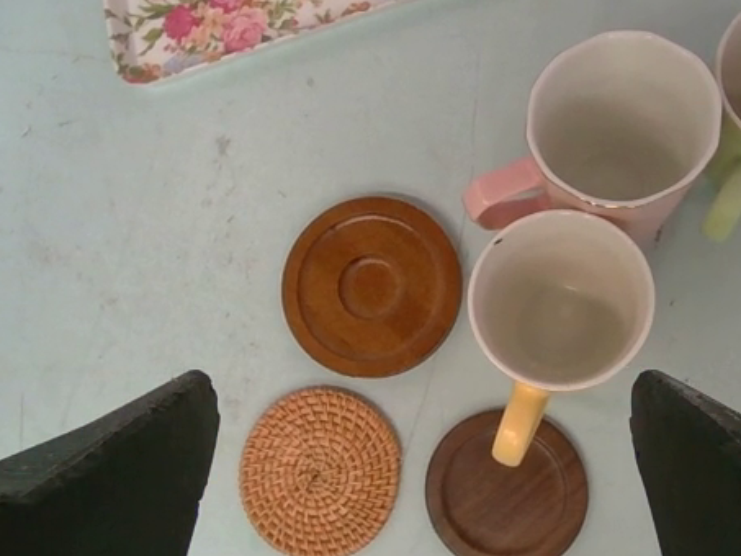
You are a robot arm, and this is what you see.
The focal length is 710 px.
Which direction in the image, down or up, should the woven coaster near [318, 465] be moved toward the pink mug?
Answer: up
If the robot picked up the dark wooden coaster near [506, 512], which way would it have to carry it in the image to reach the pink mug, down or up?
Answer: up
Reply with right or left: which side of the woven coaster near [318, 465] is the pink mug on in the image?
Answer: right
